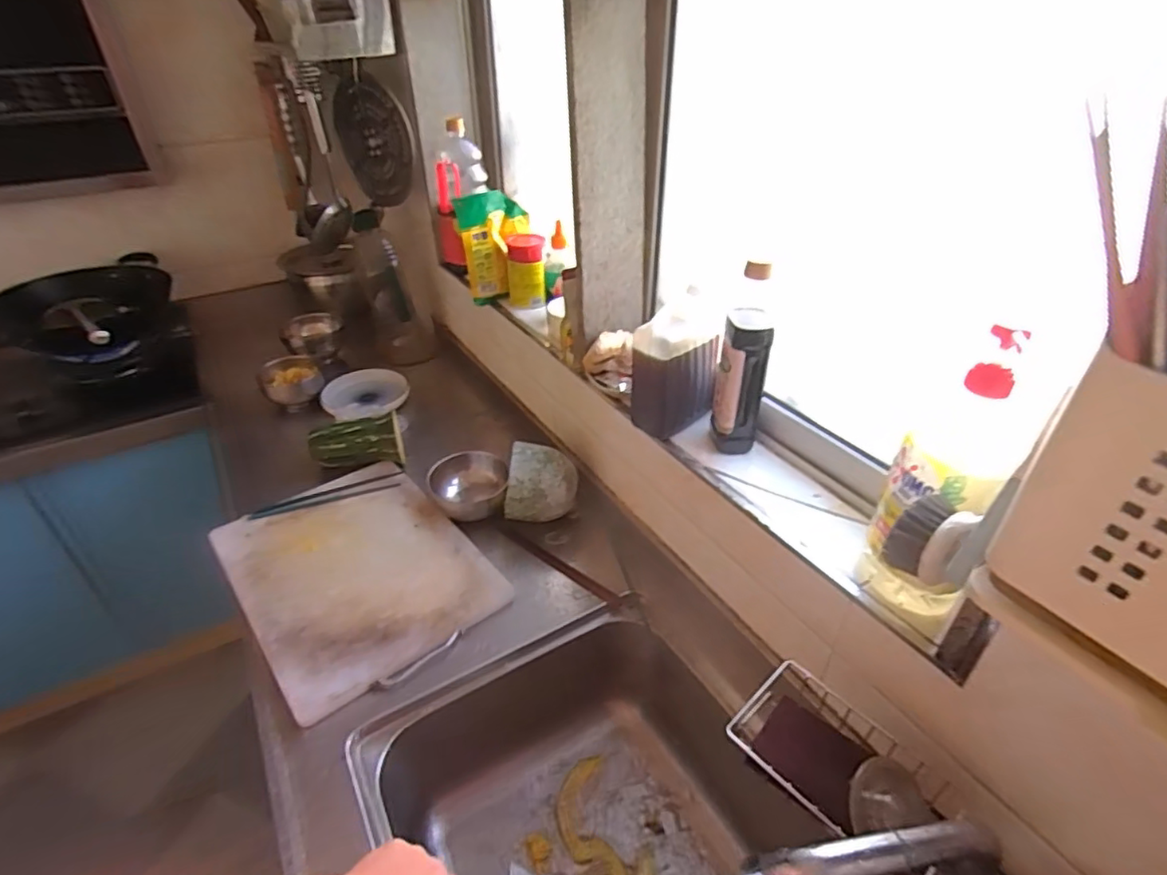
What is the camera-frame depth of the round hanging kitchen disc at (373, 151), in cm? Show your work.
Edge pixels: (350, 79), (396, 206)
Physical span across the line of sight ~ 28.2 cm
Span in pixels = sqrt((396 - 350)**2 + (206 - 79)**2) = 135 px
Focal length ~ 600 px
Depth = focal length * physical span / span in pixels = 600 * 28.2 / 135 = 125.3 cm
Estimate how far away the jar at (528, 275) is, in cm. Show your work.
Edge pixels: (525, 233), (528, 309)
Physical span across the line of sight ~ 14.3 cm
Span in pixels = sqrt((528 - 525)**2 + (309 - 233)**2) = 76 px
Depth = focal length * physical span / span in pixels = 600 * 14.3 / 76 = 112.9 cm
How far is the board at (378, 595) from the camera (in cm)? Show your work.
Edge pixels: (278, 689), (490, 560)
Physical span across the line of sight ~ 36.6 cm
Span in pixels = sqrt((490 - 278)**2 + (689 - 560)**2) = 248 px
Depth = focal length * physical span / span in pixels = 600 * 36.6 / 248 = 88.5 cm
